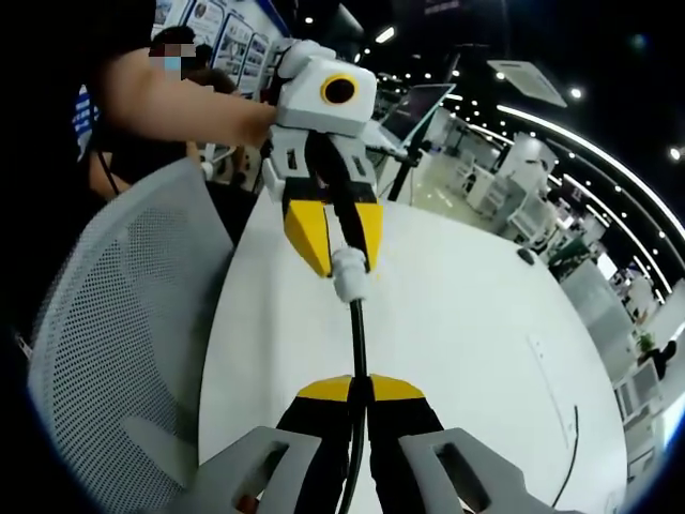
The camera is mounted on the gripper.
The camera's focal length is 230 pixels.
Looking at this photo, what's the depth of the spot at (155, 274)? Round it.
17 centimetres
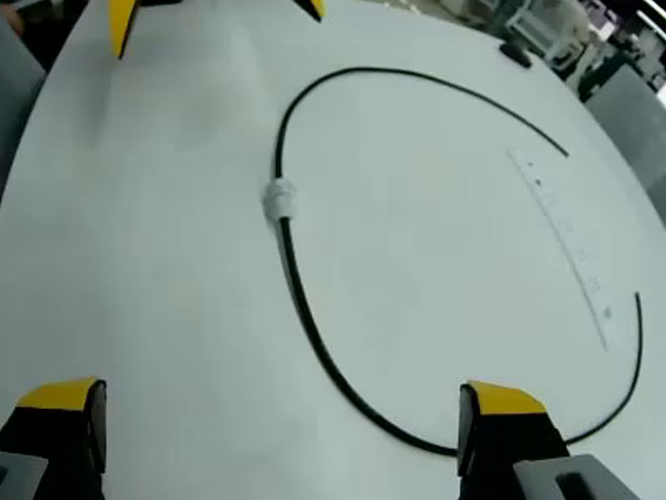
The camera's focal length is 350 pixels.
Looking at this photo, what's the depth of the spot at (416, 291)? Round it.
27 centimetres
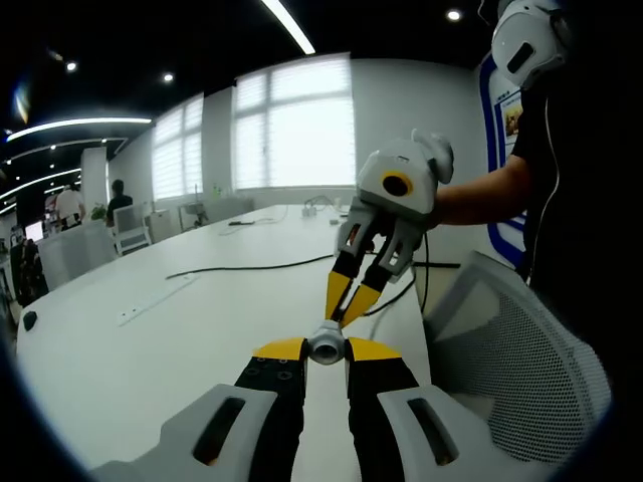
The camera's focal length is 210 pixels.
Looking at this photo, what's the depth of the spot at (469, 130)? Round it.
175 centimetres
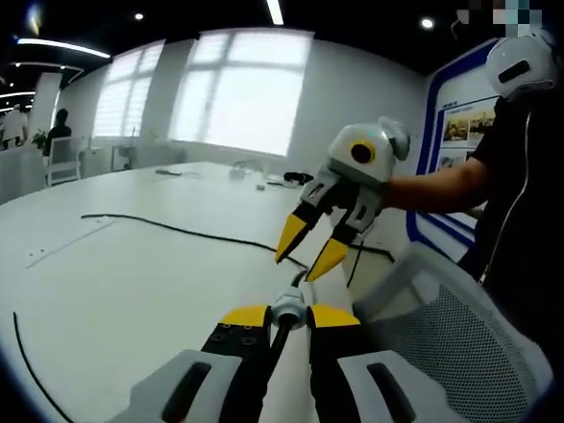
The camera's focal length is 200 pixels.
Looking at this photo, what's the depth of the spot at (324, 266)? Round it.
18 centimetres
